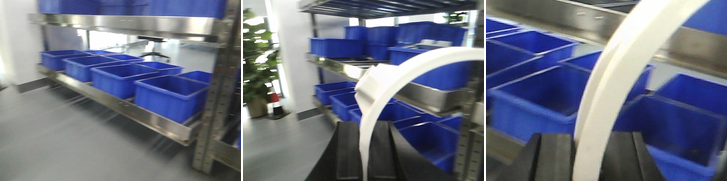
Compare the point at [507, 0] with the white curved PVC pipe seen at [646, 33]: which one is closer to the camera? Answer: the white curved PVC pipe seen at [646, 33]
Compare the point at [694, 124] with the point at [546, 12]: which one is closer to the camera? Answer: the point at [546, 12]
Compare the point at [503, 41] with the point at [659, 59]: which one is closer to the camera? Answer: the point at [659, 59]
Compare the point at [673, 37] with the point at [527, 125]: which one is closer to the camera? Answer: the point at [673, 37]
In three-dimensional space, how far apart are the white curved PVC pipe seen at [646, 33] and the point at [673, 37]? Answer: ~0.890 metres
